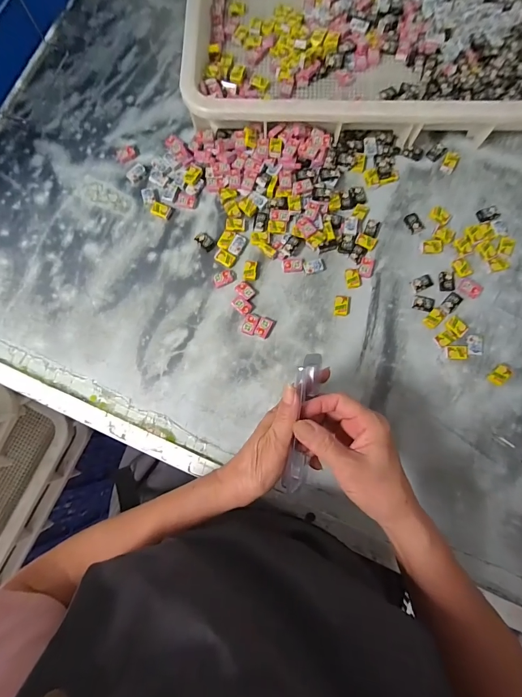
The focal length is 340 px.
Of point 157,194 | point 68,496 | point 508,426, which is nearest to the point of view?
point 508,426

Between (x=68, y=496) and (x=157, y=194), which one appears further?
(x=68, y=496)

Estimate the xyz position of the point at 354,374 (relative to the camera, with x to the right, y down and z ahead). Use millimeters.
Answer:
(121, 34, 437)

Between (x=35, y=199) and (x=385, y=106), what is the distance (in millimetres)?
518

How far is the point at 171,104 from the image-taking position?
529 mm

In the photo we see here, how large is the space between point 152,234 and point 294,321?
241 mm

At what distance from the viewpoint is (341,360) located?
443 mm

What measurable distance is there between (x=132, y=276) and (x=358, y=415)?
0.359 metres

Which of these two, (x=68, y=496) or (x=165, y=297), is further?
(x=68, y=496)

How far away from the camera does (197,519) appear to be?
0.308 metres

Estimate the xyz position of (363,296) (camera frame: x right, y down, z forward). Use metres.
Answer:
(0.140, -0.070, 0.458)

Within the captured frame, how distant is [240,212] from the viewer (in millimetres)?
481

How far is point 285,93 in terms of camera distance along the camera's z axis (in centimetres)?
49.4

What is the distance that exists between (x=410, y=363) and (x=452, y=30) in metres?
0.497

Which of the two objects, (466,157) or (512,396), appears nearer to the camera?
(512,396)

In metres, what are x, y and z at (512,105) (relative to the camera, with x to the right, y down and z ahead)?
(0.330, -0.319, 0.442)

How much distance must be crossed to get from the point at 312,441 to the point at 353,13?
0.625 metres

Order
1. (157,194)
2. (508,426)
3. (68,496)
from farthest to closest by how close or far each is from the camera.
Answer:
(68,496) > (157,194) > (508,426)

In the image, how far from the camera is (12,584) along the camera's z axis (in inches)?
11.39

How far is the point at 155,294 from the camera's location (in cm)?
46.9

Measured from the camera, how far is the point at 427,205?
1.582ft

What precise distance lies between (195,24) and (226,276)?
0.350 metres

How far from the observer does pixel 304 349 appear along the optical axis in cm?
44.7
